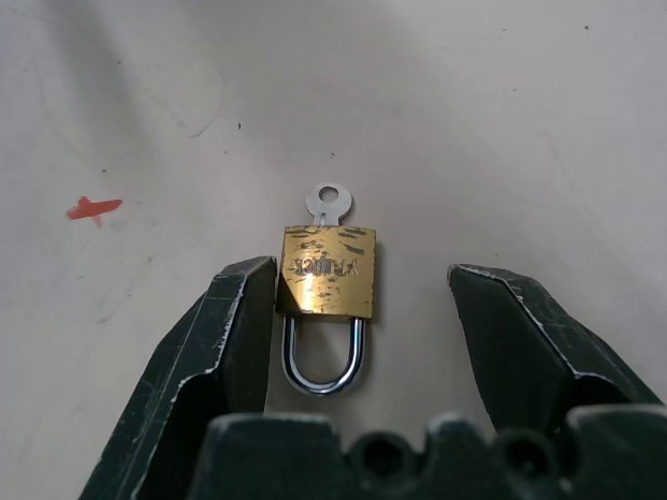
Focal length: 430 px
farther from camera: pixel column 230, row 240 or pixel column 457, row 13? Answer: pixel column 457, row 13
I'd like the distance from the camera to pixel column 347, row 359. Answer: roughly 101 mm
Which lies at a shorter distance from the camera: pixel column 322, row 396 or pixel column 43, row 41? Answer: pixel column 322, row 396
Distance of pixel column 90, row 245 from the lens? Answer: roughly 116 mm
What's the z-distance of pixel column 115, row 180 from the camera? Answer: roughly 124 mm
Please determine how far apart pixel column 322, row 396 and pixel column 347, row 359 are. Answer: roughly 10 mm
